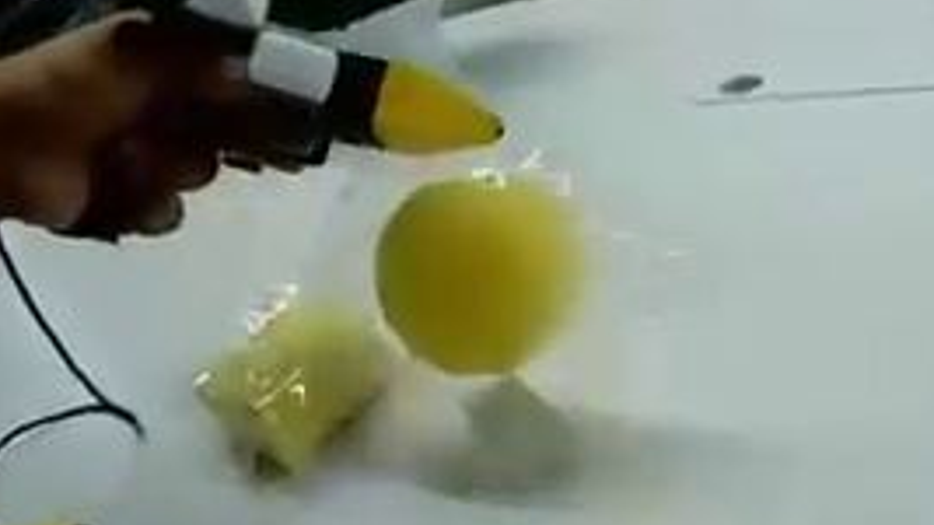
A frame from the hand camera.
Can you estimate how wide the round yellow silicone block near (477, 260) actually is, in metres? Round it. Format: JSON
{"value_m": 0.08}

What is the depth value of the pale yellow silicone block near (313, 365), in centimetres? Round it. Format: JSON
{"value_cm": 35}

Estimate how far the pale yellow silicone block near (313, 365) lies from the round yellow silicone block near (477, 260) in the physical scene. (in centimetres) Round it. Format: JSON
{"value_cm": 13}

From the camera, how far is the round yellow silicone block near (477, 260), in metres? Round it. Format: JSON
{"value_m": 0.27}

